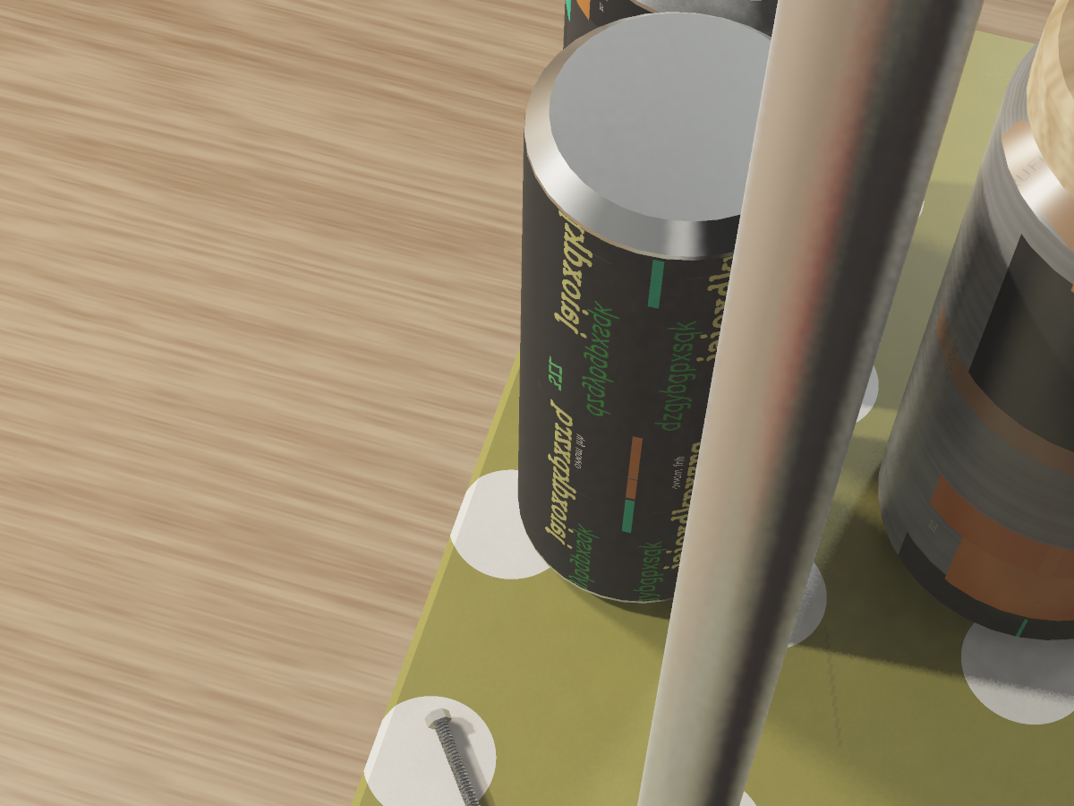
* **the can at 627,287 distance from the bolt at 452,754:** 12.5 centimetres
* **the point at 743,680 distance from the point at 729,793:** 4.8 centimetres
* **the point at 368,592 distance from the point at 711,707:** 85.7 centimetres
* **the point at 840,677 distance from the point at 1022,450:** 7.8 centimetres
* **farther of the bolt at 452,754 and the can at 627,287:** The bolt
